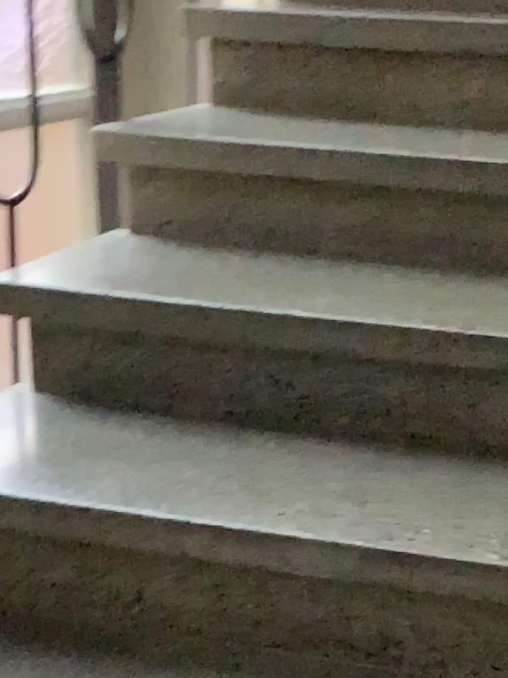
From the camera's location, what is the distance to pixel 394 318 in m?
1.70

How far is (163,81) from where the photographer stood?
2240 mm

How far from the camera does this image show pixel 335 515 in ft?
4.91

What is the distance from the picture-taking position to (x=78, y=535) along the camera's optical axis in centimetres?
156

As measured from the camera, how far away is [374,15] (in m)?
2.34

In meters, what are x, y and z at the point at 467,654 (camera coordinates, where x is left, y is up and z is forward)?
(-0.22, -0.33, 1.44)

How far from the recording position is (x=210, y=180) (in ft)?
6.81

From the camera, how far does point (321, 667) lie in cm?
148

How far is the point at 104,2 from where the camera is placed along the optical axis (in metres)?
2.18

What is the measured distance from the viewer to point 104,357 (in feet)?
6.02

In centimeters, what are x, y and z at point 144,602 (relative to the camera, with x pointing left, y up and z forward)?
(12, -29, 155)

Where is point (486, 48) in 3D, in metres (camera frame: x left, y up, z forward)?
(-0.38, 0.47, 2.29)
